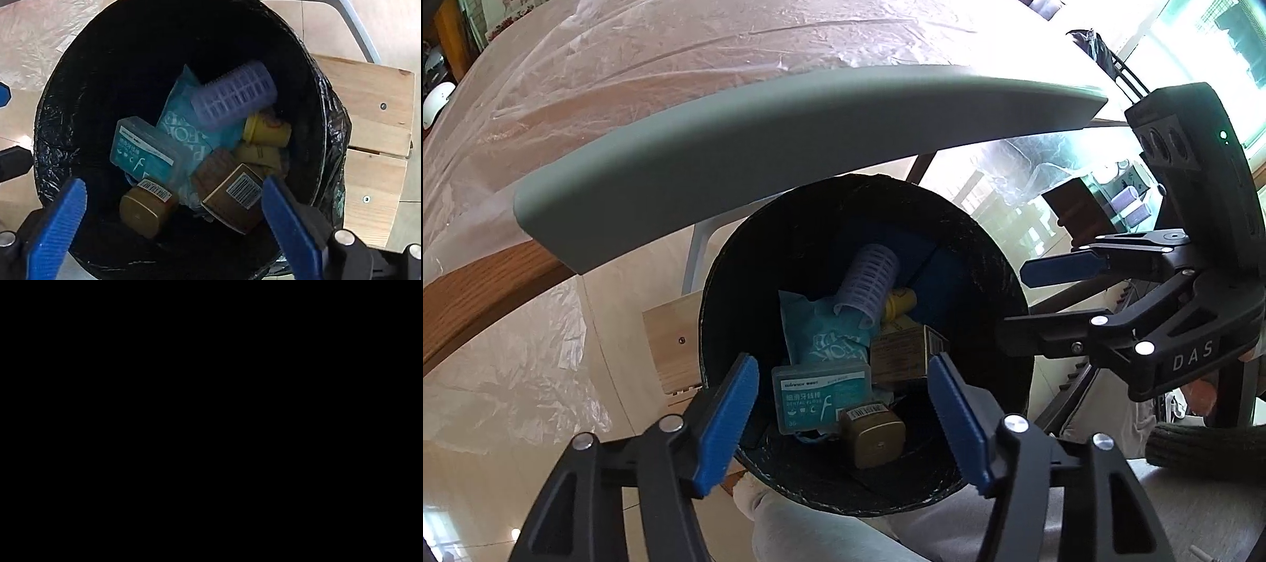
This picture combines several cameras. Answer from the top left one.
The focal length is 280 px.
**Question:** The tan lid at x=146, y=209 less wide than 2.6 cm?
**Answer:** no

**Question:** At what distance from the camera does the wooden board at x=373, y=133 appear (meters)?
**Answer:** around 0.321 m

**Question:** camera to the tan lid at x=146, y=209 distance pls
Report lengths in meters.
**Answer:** around 0.239 m

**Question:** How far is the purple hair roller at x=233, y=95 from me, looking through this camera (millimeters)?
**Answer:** around 244 mm

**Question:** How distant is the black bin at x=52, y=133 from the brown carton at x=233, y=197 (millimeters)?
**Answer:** around 170 mm

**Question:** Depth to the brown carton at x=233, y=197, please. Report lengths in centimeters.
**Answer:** around 22.0 cm

